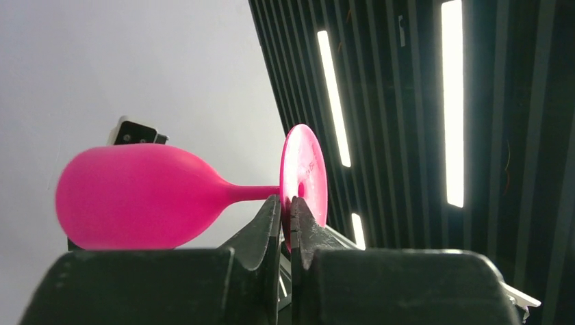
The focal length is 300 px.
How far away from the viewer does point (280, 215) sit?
120 millimetres

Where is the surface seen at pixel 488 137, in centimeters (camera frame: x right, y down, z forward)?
(113.5, -14.3, 165.2)

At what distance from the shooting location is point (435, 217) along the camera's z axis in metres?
2.22

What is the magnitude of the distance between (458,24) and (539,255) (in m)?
1.35

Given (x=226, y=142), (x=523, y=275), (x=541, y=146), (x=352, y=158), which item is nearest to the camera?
(x=226, y=142)

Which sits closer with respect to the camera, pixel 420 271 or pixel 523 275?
pixel 420 271

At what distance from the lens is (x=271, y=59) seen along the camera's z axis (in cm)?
321.0

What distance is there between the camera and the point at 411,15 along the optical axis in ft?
5.55

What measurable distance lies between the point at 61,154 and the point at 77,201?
26.11 inches

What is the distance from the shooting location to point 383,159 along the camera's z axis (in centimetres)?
243.2

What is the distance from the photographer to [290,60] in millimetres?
2928

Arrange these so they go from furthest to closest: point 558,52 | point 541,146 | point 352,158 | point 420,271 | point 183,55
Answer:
point 352,158
point 541,146
point 558,52
point 183,55
point 420,271

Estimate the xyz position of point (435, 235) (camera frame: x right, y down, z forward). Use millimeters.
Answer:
(1159, 573, 2293)

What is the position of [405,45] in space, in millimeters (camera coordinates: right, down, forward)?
(746, -739, 1856)

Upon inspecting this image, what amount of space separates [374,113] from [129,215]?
2.34 metres

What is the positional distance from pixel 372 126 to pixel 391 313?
8.123 ft

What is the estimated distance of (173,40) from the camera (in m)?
0.73

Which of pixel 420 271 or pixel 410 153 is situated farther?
pixel 410 153

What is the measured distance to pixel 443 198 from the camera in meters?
2.06

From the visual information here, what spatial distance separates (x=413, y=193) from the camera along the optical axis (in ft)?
7.59

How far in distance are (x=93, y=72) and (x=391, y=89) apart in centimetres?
189.0

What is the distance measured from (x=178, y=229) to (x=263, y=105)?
30.40 inches

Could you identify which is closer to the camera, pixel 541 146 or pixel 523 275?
pixel 541 146
